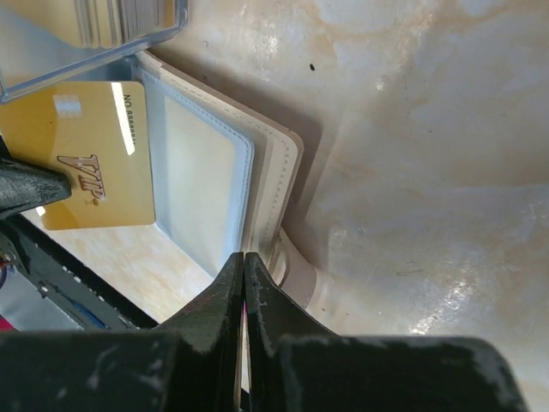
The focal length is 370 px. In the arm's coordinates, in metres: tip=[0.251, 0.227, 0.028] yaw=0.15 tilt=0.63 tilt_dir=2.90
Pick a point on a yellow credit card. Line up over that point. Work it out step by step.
Yellow credit card: pixel (74, 130)
Going straight down, the gripper lands at: (266, 237)
Gap right in the picture ≈ -0.071 m
Gap up in the picture ≈ 0.042 m
Picture right, in the arm's axes = (cos(yaw), sin(yaw)) = (cos(0.15), sin(0.15)) = (0.989, 0.149)
Picture up, in the arm's axes = (-sin(yaw), cos(yaw)) = (-0.149, 0.989)
Move = gap right × picture right + gap up × picture up = -0.071 × (0.989, 0.149) + 0.042 × (-0.149, 0.989) = (-0.076, 0.031) m
New position = tip + move = (0.251, 0.227) + (-0.076, 0.031) = (0.175, 0.258) m
Distance to move = √((-0.076)² + 0.031²) = 0.082 m
Lined up already (within 0.02 m)? 0.082 ≥ 0.02, so no
